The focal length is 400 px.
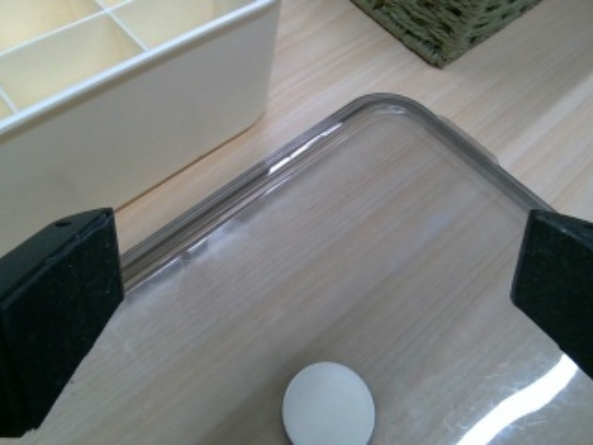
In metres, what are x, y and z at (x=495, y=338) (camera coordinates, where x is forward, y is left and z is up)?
(0.174, -0.086, -0.050)

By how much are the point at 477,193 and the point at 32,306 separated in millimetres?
202

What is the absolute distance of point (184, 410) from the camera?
5.91 inches

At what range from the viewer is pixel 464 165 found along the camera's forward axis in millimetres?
217

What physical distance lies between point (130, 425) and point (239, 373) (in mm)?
44

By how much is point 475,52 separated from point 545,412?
0.695ft

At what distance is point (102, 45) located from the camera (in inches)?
7.06

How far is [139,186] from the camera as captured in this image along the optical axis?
181 mm

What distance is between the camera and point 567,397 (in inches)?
6.50

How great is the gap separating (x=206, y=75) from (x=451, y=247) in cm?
13.4

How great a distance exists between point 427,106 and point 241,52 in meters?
0.123

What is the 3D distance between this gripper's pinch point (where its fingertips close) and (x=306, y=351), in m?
0.069

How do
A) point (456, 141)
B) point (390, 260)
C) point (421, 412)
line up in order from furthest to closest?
point (456, 141) > point (390, 260) > point (421, 412)

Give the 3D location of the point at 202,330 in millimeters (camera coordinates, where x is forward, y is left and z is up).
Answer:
(164, 39, -45)

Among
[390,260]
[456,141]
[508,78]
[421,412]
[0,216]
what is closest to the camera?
[0,216]

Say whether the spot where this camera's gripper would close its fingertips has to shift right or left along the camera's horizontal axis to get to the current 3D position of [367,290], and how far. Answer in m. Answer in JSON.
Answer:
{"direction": "right", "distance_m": 0.024}

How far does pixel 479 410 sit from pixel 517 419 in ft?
0.051

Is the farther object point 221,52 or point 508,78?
point 508,78

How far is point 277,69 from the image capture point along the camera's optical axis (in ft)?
0.779

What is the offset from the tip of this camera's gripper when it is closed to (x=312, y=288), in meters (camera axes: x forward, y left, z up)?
(0.064, 0.001, -0.022)

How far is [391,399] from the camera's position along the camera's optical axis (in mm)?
158

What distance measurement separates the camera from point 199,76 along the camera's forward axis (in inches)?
6.00

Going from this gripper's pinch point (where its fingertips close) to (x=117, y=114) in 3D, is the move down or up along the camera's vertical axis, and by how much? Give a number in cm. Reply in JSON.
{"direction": "up", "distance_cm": 4.4}

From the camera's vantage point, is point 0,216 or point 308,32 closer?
point 0,216

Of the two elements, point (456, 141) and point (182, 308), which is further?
point (456, 141)

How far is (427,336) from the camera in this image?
6.75 inches

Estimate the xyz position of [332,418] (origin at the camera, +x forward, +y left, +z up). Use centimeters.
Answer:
(14.9, -1.3, -7.3)
